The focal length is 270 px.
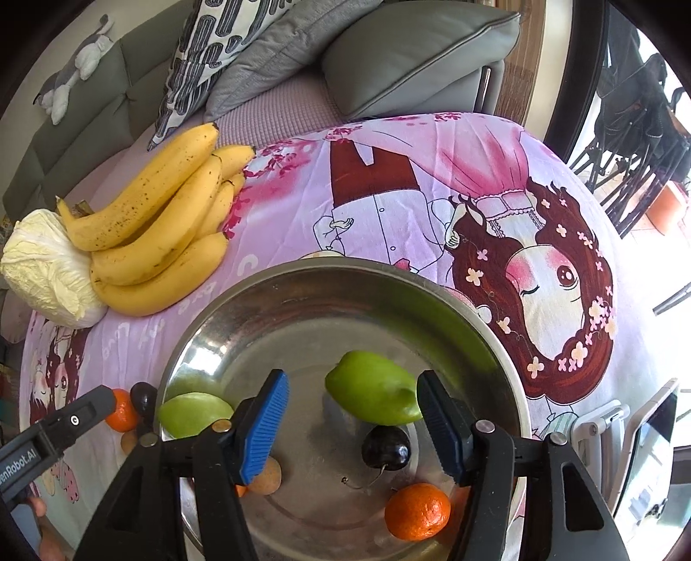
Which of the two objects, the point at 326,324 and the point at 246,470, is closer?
the point at 246,470

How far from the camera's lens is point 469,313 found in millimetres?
139

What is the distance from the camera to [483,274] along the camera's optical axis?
0.17 metres

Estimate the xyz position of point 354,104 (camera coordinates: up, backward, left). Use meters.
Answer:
(0.270, -0.284, -0.006)

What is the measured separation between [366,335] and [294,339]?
0.166 feet

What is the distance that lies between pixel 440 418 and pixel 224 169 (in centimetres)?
25.3

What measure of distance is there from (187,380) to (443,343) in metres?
0.18

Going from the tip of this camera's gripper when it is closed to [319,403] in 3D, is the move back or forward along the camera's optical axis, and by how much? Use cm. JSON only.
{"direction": "forward", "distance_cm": 3.4}

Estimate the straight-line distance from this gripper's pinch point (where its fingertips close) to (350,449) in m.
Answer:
0.06

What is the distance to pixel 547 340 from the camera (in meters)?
0.15

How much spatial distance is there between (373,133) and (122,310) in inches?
13.63

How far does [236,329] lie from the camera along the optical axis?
17.5 cm

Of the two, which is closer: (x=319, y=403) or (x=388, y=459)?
(x=388, y=459)

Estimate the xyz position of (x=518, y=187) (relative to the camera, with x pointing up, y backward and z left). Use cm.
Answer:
(11.5, -20.4, -16.6)

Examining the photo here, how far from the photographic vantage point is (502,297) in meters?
0.17

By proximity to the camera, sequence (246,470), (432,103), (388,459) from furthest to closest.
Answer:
(432,103)
(388,459)
(246,470)

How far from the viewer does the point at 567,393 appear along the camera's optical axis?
132 mm

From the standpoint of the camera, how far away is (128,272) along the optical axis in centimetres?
17.2

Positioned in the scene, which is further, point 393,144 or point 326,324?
point 393,144

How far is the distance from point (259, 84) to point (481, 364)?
0.52 meters

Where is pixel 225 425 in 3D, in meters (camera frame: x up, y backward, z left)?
(-0.041, -0.076, 0.042)

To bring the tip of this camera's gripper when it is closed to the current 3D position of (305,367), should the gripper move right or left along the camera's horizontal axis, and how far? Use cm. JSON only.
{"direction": "left", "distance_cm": 3.1}

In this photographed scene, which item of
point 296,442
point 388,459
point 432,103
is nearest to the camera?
point 388,459

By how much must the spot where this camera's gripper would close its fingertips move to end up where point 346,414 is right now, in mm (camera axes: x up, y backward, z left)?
(-34, -29, 4)

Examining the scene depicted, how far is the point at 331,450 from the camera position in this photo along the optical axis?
0.494 ft

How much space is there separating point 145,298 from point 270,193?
0.17 meters

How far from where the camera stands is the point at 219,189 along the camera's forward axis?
0.22 m
